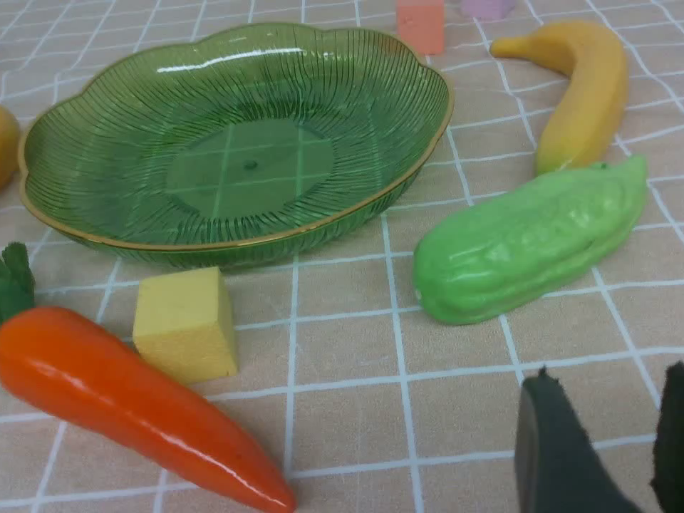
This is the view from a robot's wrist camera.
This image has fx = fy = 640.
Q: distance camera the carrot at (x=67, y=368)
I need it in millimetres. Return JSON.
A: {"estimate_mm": 249}
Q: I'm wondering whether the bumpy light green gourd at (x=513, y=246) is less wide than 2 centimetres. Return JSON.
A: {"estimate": false}
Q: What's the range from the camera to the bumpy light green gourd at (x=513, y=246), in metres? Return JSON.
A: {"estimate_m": 0.265}
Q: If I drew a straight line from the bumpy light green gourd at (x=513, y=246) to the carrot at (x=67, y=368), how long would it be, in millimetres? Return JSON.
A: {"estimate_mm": 182}
